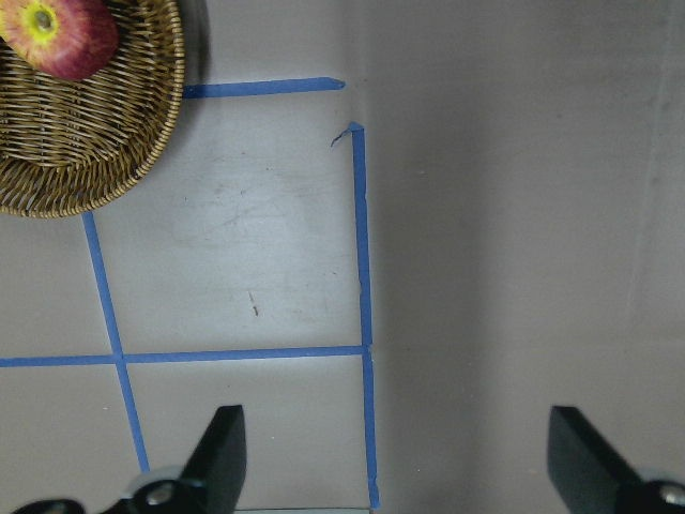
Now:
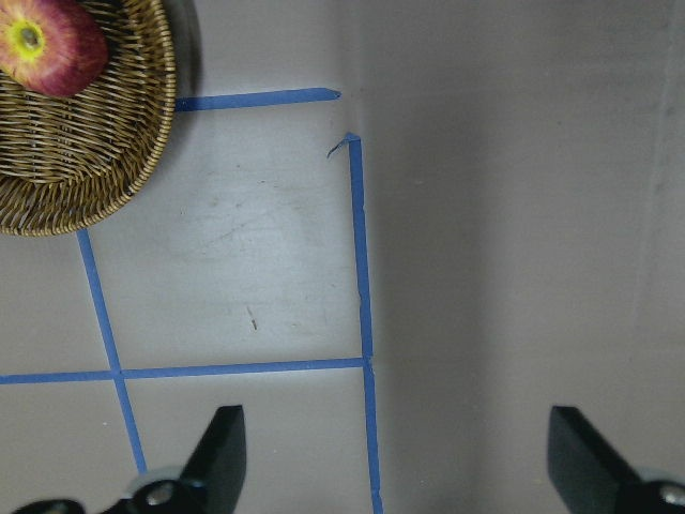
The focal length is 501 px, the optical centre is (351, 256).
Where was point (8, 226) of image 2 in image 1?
[15, 208]
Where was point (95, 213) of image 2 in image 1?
[102, 196]
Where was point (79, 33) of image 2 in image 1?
[92, 17]
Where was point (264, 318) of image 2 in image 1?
[266, 305]
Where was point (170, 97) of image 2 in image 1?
[179, 83]
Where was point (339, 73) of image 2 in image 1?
[344, 63]
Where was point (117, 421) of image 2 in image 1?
[117, 405]
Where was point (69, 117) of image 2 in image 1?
[78, 102]
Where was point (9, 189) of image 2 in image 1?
[17, 171]
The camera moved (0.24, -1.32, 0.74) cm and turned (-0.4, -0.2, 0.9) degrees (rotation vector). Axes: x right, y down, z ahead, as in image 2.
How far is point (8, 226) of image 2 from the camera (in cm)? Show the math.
Match in image 1: (15, 208)
Lens distortion: small
With the camera's turn undone = (15, 208) rotated by (0.4, 0.2, -0.9) degrees = (17, 210)
Shift in y = 210 − 226 = -16 px
Pixels from centre = 210 − 256 = -46 px
Depth = (focal length × move down − pixels from centre × move ahead) / shift = (501 × (-1.32) − (-46) × 0.74) / (-16) = (-661.32 − (-34.04)) / (-16) = -627.28 / (-16) = 39.2 cm
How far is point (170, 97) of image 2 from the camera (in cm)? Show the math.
Match in image 1: (179, 83)
Lens distortion: small
With the camera's turn undone = (179, 83) rotated by (0.4, 0.2, -0.9) degrees = (178, 82)
Shift in y = 82 − 97 = -15 px
Pixels from centre = 82 − 256 = -174 px
Depth = (focal length × move down − pixels from centre × move ahead) / shift = (501 × (-1.32) − (-174) × 0.74) / (-15) = (-661.32 − (-128.76)) / (-15) = -532.56 / (-15) = 35.5 cm
